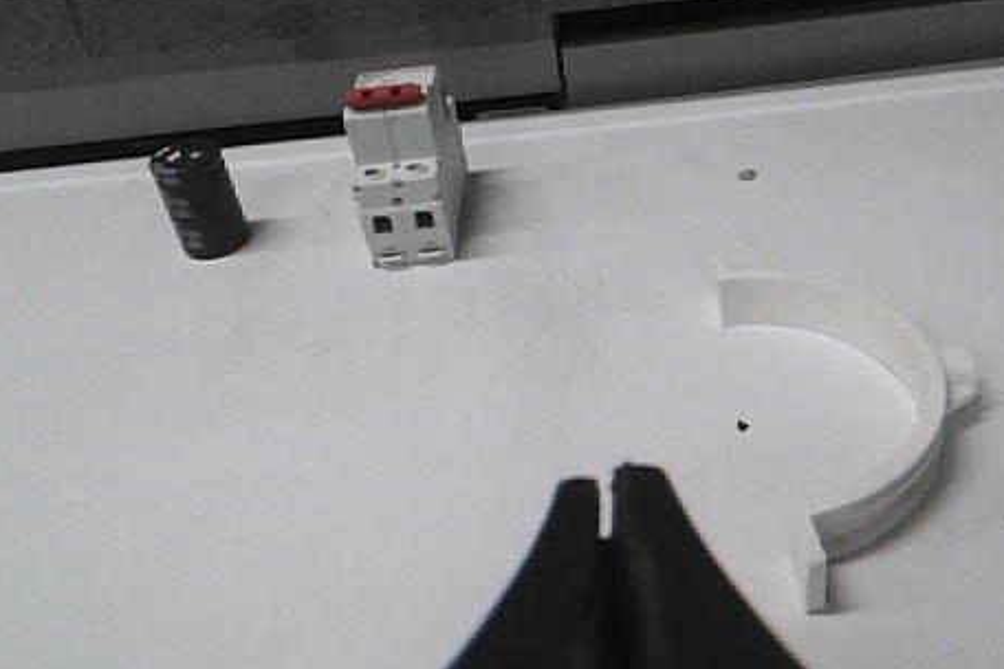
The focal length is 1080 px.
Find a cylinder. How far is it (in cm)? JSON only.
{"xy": [188, 170], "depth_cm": 46.2}
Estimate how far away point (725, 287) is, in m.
0.399
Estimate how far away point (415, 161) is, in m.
0.451
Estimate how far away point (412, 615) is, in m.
0.310
